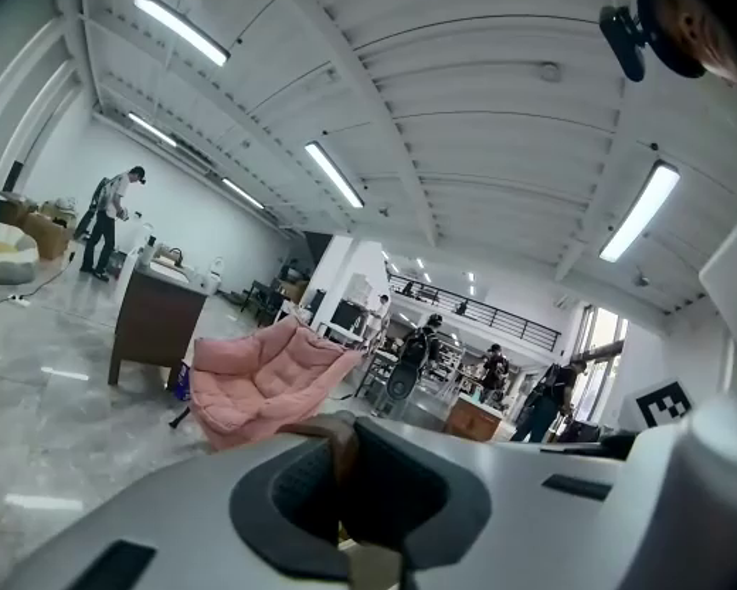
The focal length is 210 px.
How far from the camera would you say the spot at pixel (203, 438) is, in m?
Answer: Roughly 0.836 metres.
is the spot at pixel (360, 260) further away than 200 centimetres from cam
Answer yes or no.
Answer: Yes.
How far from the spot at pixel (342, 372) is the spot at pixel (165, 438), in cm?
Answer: Roughly 104.4 centimetres.
